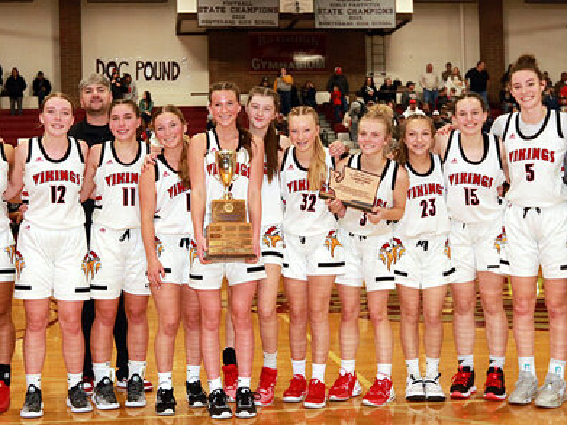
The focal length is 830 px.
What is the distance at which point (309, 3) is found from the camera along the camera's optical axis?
23383 millimetres

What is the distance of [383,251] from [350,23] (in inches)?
767

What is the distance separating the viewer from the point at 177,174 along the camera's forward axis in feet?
15.4

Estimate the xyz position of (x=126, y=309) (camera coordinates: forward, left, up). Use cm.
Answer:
(477, 92, -57)

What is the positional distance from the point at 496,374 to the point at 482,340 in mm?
2196

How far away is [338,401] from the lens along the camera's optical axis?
16.3 feet

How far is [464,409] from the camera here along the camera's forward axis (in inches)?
187

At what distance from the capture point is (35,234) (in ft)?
15.2

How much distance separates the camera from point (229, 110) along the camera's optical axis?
4.60 meters

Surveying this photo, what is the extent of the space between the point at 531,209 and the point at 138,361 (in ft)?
8.03

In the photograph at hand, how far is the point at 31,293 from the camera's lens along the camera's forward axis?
4583 mm

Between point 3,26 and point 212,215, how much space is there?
73.9 feet

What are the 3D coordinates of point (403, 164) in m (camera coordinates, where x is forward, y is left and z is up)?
(4.98, -0.71, 0.28)

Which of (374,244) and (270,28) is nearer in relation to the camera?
(374,244)

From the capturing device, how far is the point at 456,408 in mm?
4796

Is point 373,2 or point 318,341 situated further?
point 373,2

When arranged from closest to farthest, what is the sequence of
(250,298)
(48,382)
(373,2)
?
(250,298) < (48,382) < (373,2)

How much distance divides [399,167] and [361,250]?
535mm

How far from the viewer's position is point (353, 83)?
26.3m

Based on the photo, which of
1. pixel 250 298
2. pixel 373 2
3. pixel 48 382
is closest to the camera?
pixel 250 298

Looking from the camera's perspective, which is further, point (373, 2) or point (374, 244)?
point (373, 2)

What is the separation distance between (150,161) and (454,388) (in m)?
2.26

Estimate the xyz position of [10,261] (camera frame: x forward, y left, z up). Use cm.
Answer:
(470, 158, -29)
